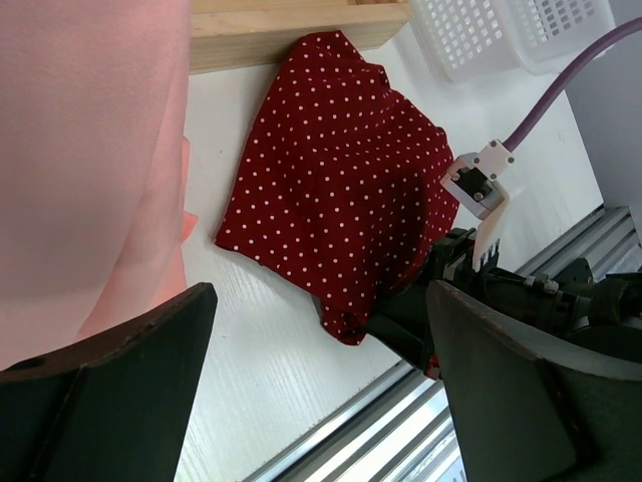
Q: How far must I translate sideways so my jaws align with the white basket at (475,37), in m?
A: 0.165m to the right.
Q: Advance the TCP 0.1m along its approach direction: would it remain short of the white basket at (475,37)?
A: Yes.
